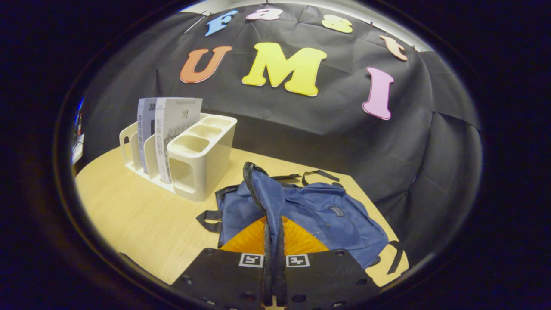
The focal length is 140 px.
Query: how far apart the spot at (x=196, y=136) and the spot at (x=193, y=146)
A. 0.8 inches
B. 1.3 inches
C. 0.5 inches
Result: B
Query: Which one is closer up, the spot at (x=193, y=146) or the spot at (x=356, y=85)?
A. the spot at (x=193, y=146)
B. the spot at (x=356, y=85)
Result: A
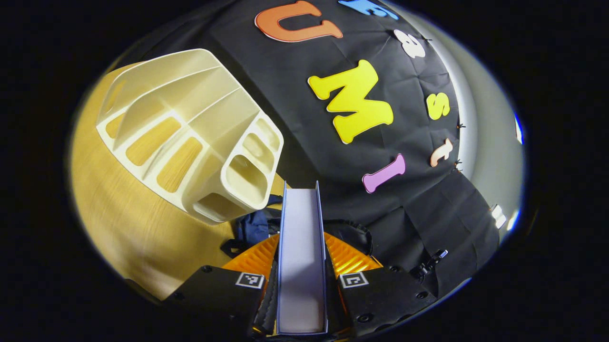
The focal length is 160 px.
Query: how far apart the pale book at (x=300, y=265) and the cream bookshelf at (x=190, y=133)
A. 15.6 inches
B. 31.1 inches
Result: A
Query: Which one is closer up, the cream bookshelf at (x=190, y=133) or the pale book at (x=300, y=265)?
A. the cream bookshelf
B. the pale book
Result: B
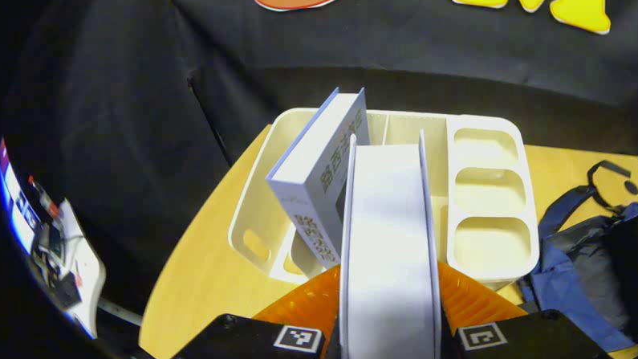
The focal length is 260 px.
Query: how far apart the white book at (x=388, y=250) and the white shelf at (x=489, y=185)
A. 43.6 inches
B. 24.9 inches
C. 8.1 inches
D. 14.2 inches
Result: C
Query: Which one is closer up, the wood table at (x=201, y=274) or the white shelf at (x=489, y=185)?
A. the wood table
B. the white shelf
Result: B
